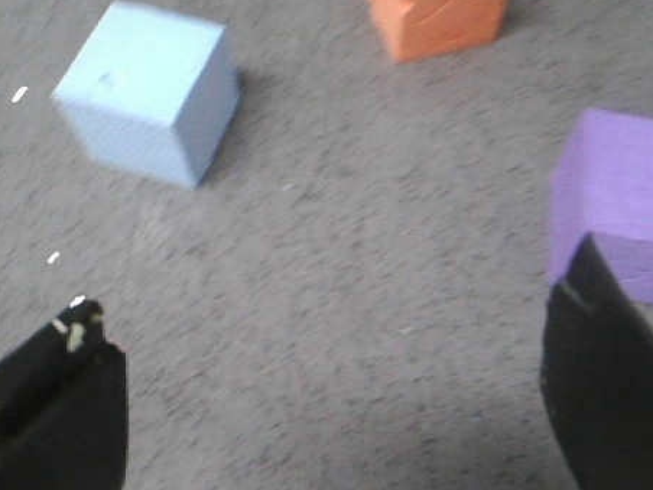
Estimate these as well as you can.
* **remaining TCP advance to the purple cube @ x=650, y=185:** 16.6 centimeters
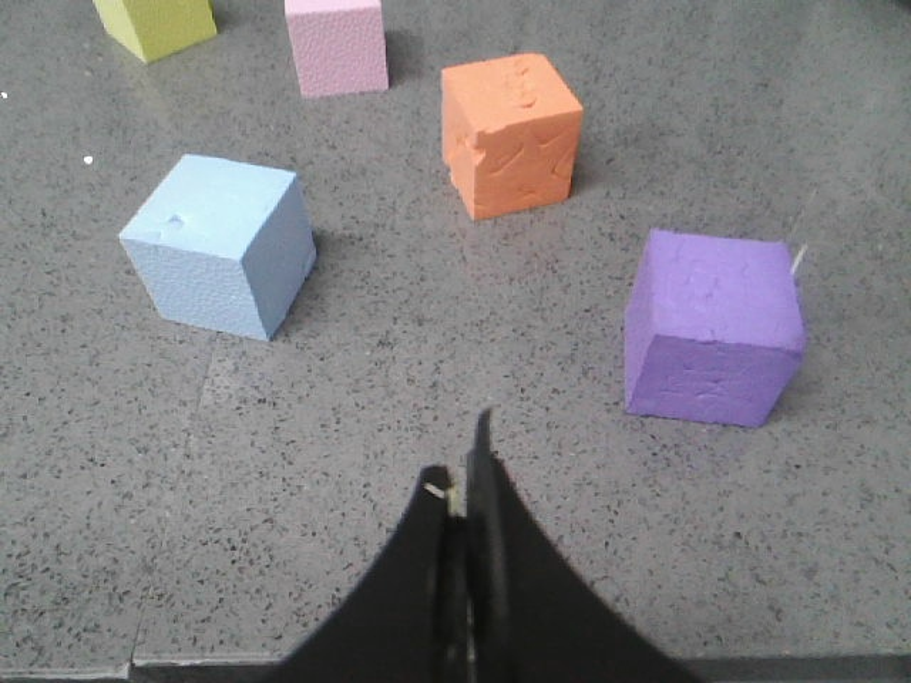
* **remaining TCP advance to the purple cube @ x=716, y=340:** 15.4 centimeters
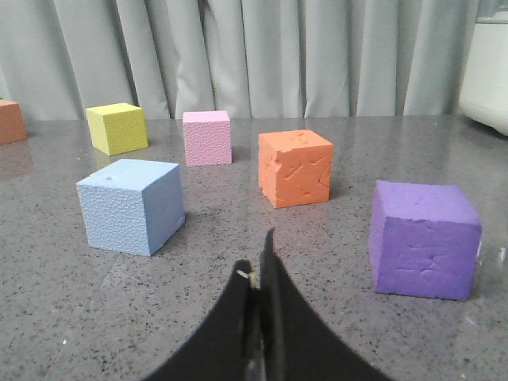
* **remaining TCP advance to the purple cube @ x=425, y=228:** 12.3 centimeters
